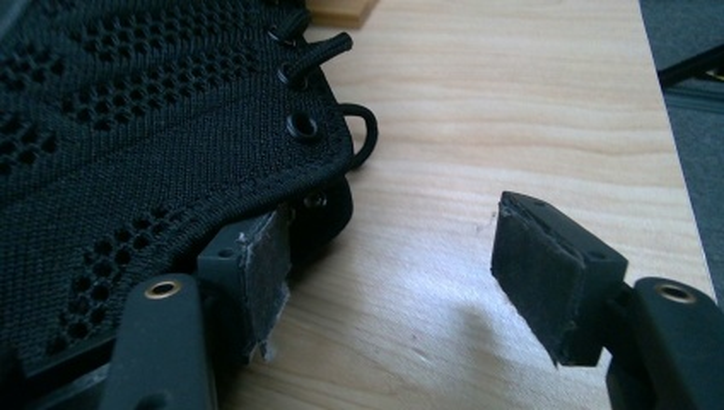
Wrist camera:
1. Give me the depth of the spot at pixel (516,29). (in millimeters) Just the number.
214
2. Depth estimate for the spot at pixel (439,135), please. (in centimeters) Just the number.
17.2
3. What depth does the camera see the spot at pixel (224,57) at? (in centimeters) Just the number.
12.9
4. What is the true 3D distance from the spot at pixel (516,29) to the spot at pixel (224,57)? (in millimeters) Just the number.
169
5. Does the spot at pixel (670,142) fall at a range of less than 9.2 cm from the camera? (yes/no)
no
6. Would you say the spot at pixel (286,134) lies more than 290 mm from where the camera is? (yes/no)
no
